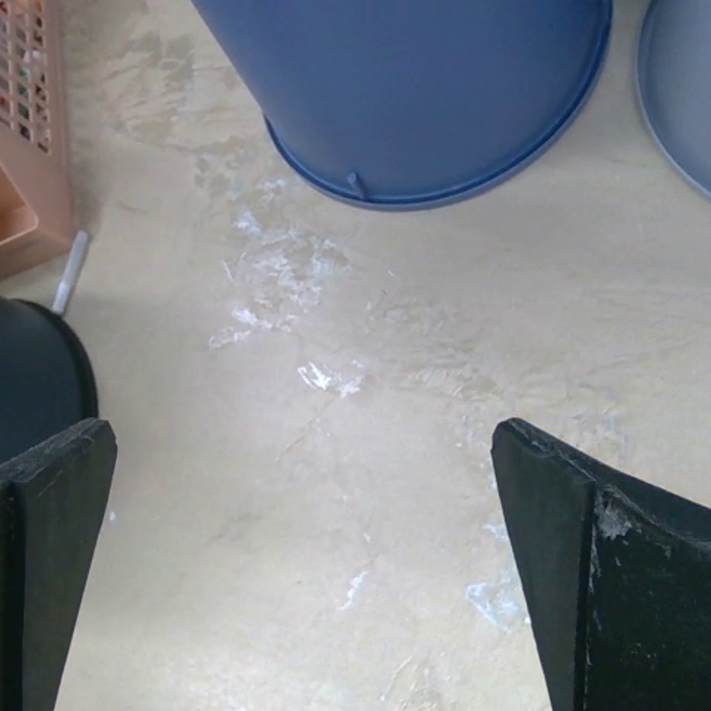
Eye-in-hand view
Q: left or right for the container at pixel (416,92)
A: Right, as far as I can tell.
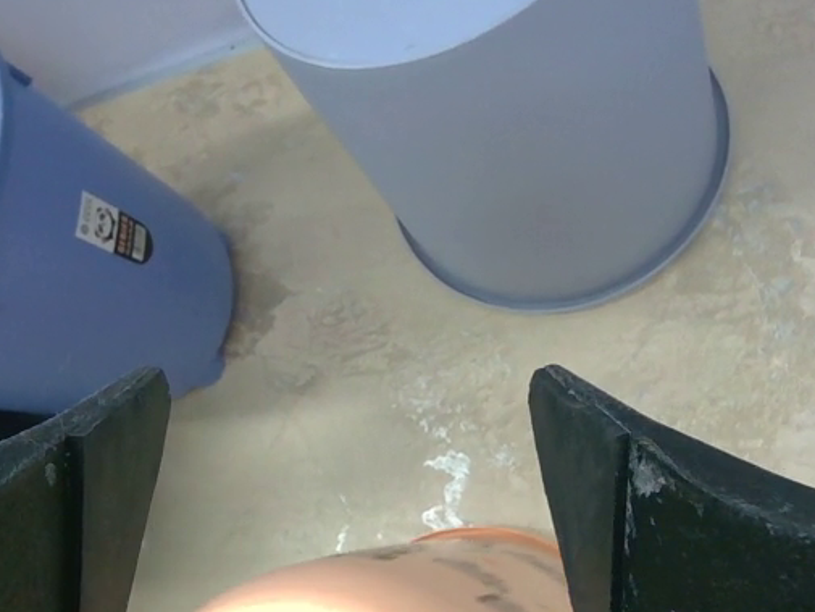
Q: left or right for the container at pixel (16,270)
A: Left, as far as I can tell.
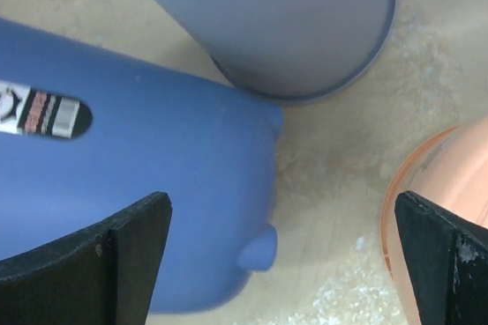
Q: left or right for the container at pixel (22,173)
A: Left, as far as I can tell.
